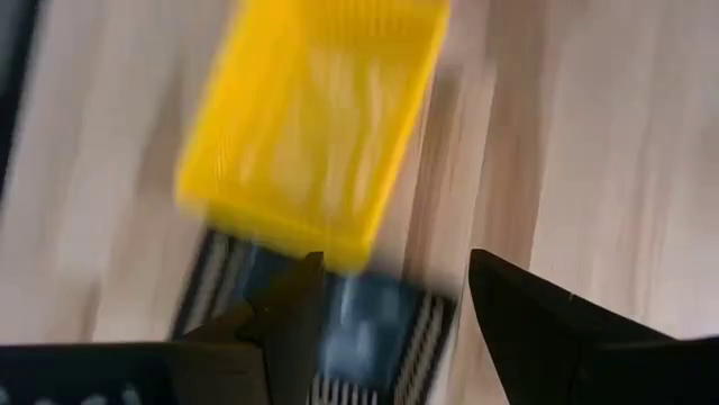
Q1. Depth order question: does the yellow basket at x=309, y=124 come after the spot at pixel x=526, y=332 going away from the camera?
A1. yep

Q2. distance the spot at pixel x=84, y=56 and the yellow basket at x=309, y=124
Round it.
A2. 19 cm

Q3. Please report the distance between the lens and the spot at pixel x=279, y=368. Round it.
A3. 6 cm

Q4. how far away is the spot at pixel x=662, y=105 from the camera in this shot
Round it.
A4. 25 cm

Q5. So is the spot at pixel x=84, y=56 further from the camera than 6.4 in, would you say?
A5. yep

